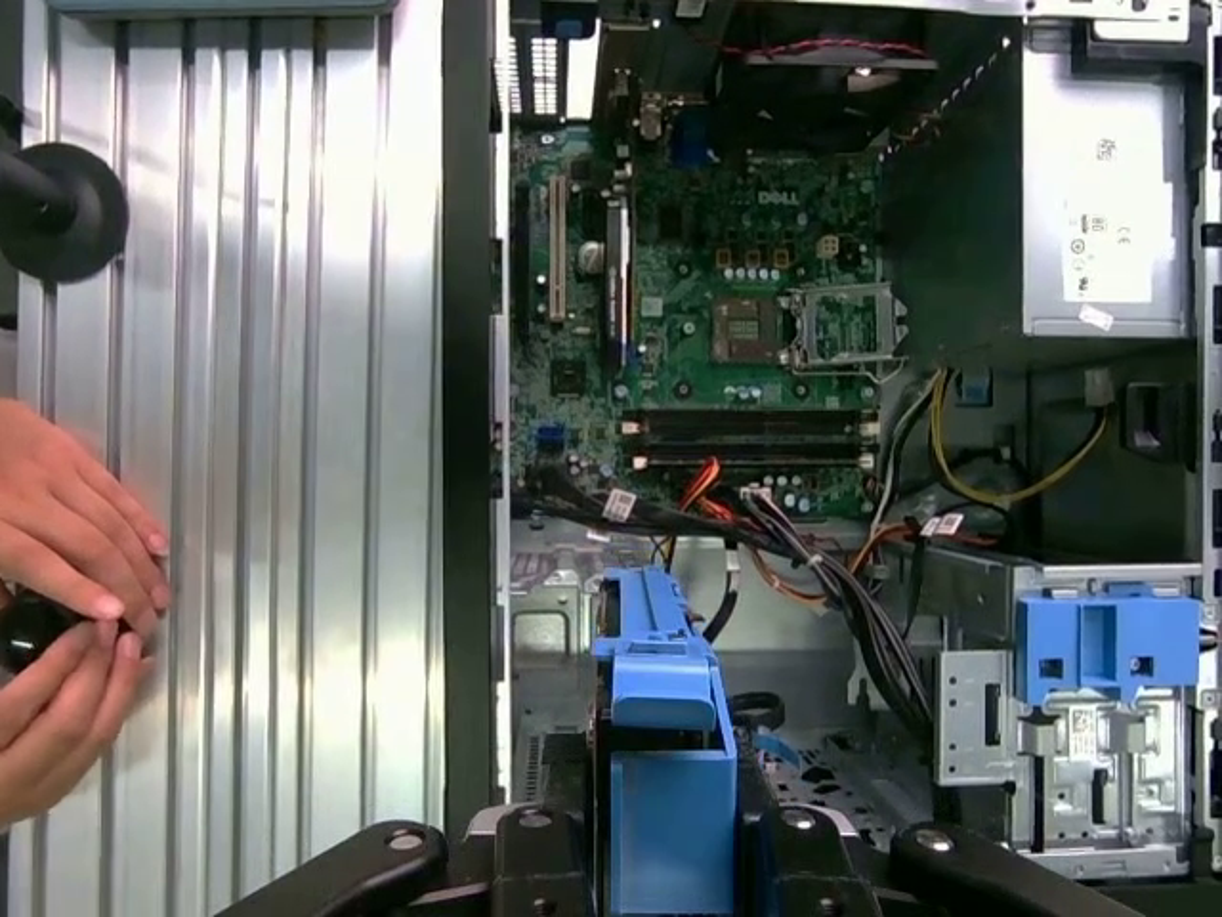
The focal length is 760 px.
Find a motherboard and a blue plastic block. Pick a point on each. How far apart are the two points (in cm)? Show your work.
Motherboard: at (707, 314), depth ≈ 47.1 cm
Blue plastic block: at (1121, 640), depth ≈ 33.0 cm
Difference in the image plane ≈ 23.8 cm
Depth difference = 47.1 − 33.0 = 14.1 cm
Total distance = √(difference in the image plane² + depth difference²) = √(23.8² + 14.1²) = 27.7 cm
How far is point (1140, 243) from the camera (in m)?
0.347
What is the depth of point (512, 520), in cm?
46.9
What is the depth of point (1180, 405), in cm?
34.1
